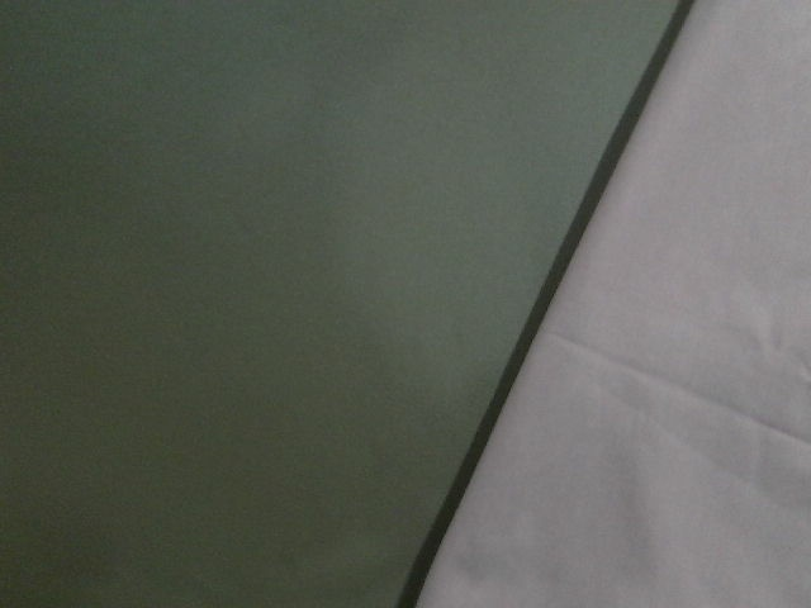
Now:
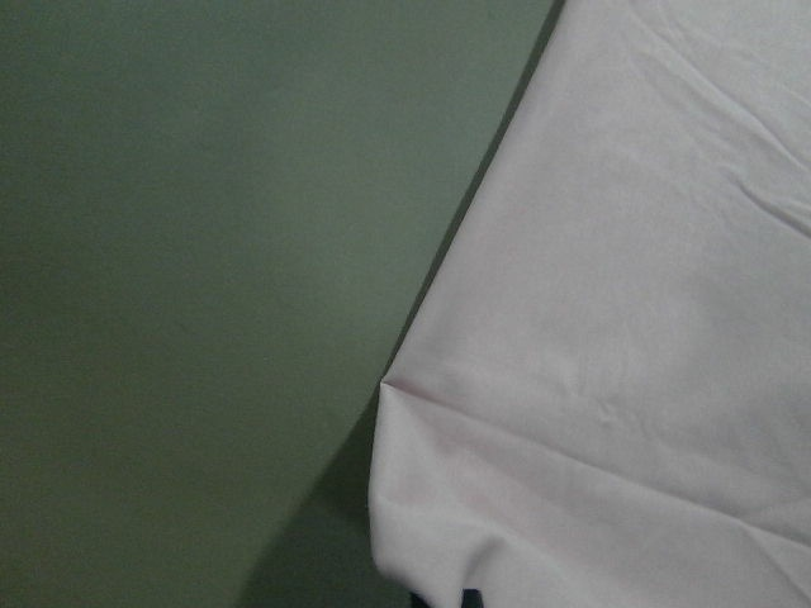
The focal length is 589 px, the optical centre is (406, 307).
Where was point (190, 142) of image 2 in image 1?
out of view
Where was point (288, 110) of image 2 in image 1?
out of view
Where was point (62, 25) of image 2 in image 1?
out of view
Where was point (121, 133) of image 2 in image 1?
out of view
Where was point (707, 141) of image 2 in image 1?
out of view
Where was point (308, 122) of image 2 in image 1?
out of view
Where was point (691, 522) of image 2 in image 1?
out of view
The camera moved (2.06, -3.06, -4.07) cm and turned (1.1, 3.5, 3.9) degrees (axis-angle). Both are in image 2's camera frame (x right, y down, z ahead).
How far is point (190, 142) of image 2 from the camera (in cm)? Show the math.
Same point in image 1: out of view, so can't triangulate
Estimated depth ≈ 21.3 cm
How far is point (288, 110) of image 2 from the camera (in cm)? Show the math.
Same point in image 1: out of view, so can't triangulate
Estimated depth ≈ 21.9 cm
